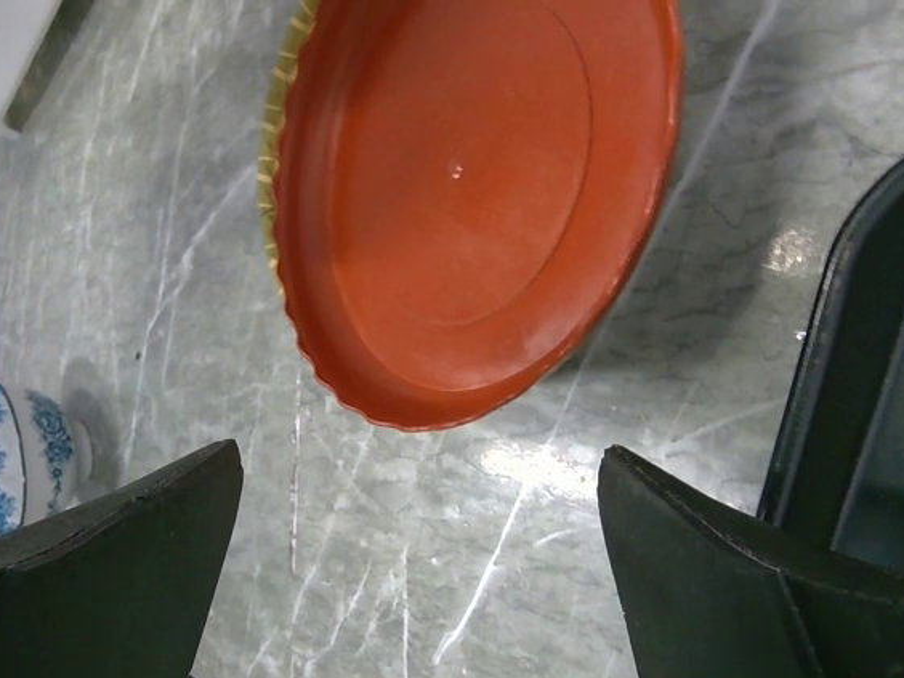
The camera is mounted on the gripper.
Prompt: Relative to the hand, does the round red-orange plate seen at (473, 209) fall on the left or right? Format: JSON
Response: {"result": "right"}

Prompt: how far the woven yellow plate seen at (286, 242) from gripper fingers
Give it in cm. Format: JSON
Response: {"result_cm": 14.4}

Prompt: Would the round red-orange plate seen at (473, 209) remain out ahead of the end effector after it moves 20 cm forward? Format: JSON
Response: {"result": false}

